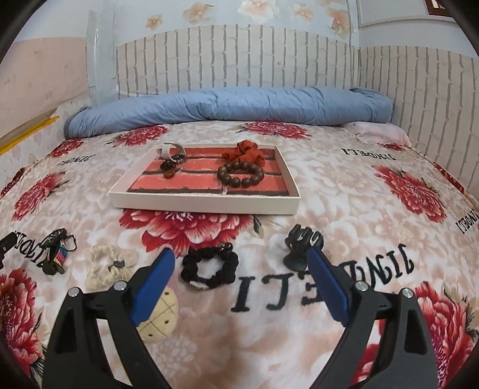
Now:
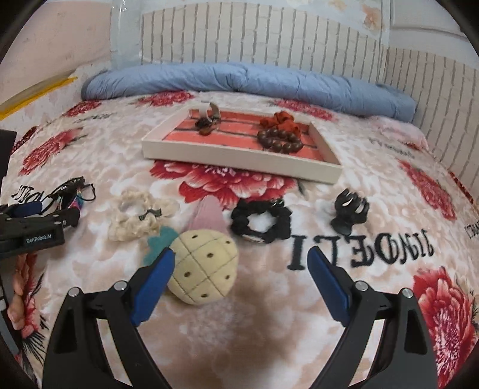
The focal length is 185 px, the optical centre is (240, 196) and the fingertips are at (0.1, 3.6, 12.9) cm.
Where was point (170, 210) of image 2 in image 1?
[132, 261]
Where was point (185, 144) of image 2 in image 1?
[146, 194]
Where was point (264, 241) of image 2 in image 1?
[208, 287]
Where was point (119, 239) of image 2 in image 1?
[93, 288]
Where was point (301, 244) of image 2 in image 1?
[248, 285]
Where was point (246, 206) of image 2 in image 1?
[195, 254]
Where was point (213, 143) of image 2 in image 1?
[175, 186]
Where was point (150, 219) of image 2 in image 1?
[114, 271]
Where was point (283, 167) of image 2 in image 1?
[238, 206]
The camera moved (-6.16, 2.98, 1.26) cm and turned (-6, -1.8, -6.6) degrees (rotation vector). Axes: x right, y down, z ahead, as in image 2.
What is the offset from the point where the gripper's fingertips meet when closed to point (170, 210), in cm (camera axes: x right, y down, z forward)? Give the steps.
Match in image 1: (132, 261)
Lens distortion: too large to triangulate
Estimated depth: about 19.8 cm
Right of the camera: about -7.8 cm
Down from the camera: about 1.6 cm
From the fingertips = (right, down, depth) - fingertips = (-7.8, 1.6, 19.8) - (0.1, 3.6, 12.9) = (-7.9, -2.0, 6.9) cm
Would closing now pinch that exact spot? no
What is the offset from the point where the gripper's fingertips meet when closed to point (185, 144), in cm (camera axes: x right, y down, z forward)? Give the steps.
Match in image 1: (146, 194)
Lens distortion: too large to triangulate
Estimated depth: about 25.8 cm
Right of the camera: about -8.2 cm
Down from the camera: about -7.8 cm
From the fingertips = (right, down, depth) - fingertips = (-8.2, -7.8, 25.8) - (0.1, 3.6, 12.9) = (-8.3, -11.4, 12.9) cm
Would closing now pinch that exact spot? no
